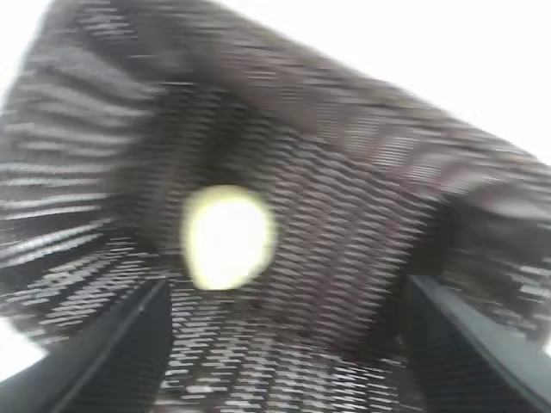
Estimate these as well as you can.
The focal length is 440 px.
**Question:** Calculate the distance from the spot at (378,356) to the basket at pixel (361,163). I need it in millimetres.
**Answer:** They're about 133 mm apart.

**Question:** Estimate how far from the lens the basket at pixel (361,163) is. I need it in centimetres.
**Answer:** About 30.6 cm from the camera.

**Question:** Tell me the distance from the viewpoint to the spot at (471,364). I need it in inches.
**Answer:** 3.3 in, roughly.

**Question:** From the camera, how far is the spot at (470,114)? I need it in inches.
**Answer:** The depth is 11.7 in.

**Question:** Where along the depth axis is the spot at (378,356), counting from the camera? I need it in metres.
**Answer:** The camera is 0.303 m from the spot at (378,356).

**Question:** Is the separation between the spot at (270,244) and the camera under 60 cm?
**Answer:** yes

